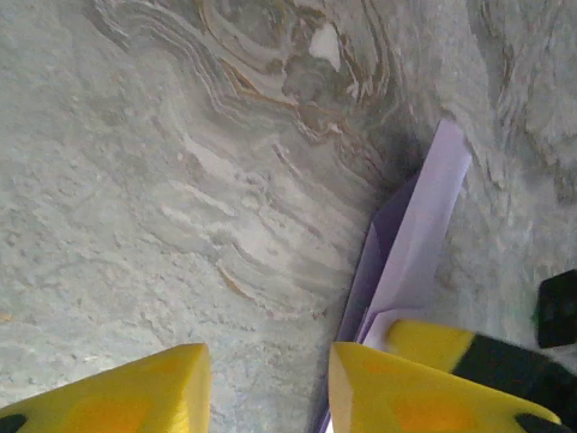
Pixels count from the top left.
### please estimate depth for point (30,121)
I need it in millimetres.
Roughly 129 mm.

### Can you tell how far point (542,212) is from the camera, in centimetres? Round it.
Roughly 44 cm.

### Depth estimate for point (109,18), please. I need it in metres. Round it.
Roughly 0.14 m.

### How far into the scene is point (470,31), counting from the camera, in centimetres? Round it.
Roughly 30 cm.

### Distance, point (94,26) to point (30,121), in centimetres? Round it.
Roughly 3 cm.

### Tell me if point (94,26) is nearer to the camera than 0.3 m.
Yes.

